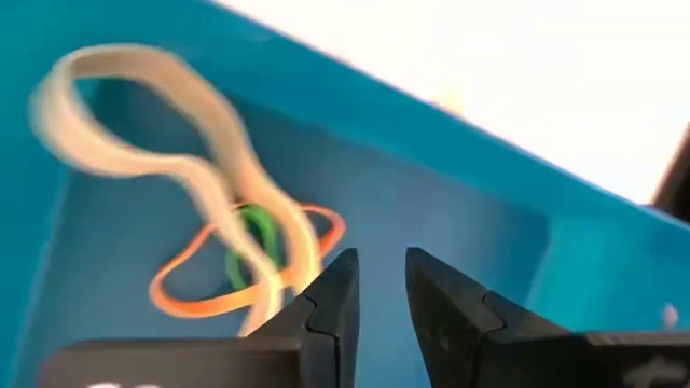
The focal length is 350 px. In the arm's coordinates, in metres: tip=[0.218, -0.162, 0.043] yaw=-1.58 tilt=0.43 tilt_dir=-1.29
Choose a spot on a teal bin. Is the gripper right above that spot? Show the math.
Teal bin: pixel (432, 188)
Going straight down, the gripper lands at: (327, 218)
Error right in the picture ≈ 0.053 m
Error up in the picture ≈ 0.009 m
Picture right, in the arm's axes = (cos(yaw), sin(yaw)) = (cos(-1.58), sin(-1.58)) = (-0.009, -1.000)
Picture up, in the arm's axes = (-sin(yaw), cos(yaw)) = (1.000, -0.009)
Move = error right × picture right + error up × picture up = 0.053 × (-0.009, -1.000) + 0.009 × (1.000, -0.009) = (0.009, -0.053) m
Goal = tip + move = (0.218, -0.162) + (0.009, -0.053) = (0.227, -0.215) m
Distance to move = √(0.009² + (-0.053)²) = 0.054 m
Lined up (within 0.02 m)? 0.054 ≥ 0.02, so no
